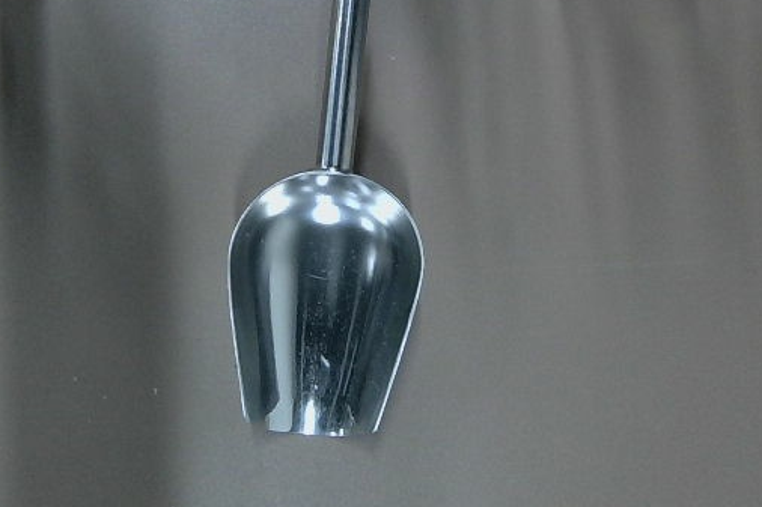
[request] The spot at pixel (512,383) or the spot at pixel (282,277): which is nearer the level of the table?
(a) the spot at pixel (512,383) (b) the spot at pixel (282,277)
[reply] a
